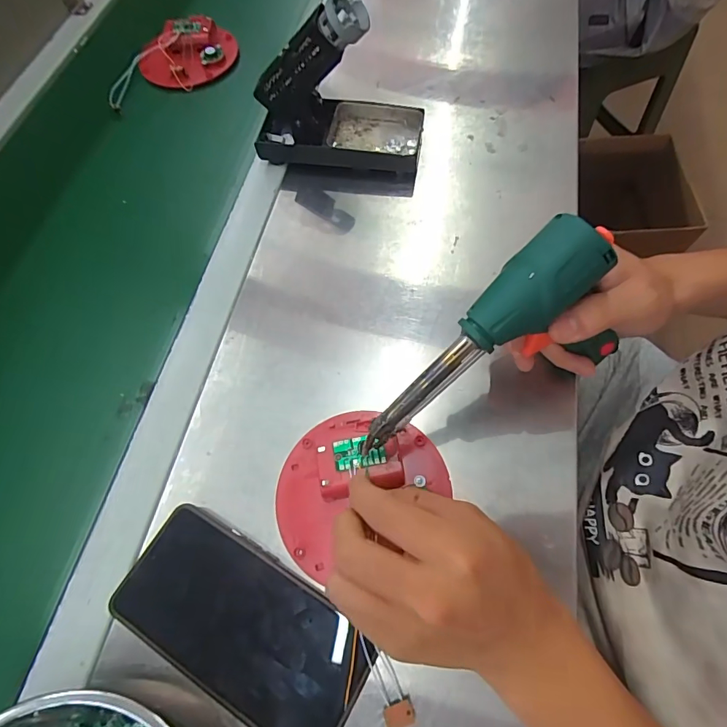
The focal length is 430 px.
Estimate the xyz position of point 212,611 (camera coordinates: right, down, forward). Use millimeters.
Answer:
(-98, 161, 280)

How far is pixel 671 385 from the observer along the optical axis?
0.371 metres

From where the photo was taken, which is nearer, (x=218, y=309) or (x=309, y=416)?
(x=309, y=416)

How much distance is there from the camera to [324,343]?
14.51 inches

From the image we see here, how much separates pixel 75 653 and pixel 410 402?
0.274m

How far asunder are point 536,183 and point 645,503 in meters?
0.312

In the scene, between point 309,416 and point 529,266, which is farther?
point 309,416

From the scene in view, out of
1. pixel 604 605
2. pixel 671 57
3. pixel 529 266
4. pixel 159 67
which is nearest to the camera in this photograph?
pixel 529 266

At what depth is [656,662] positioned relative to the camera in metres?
0.304

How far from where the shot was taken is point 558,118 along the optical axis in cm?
46.8

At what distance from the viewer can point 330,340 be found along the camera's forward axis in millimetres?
368

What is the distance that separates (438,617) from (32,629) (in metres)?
0.505

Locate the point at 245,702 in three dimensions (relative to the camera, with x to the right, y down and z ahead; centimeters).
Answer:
(-7.0, 20.1, 25.6)

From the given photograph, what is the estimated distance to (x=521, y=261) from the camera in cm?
23.8

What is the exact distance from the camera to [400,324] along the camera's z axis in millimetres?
357

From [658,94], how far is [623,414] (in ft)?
3.681

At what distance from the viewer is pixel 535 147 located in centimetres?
44.7

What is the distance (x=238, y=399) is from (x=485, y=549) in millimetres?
220

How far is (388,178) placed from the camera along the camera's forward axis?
44.5cm

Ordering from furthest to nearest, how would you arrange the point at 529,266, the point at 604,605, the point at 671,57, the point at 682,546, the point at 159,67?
the point at 671,57 → the point at 159,67 → the point at 604,605 → the point at 682,546 → the point at 529,266

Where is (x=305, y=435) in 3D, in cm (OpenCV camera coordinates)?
(-4.4, 5.4, 32.4)

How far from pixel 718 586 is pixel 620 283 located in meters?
0.205

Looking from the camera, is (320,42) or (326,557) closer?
(326,557)
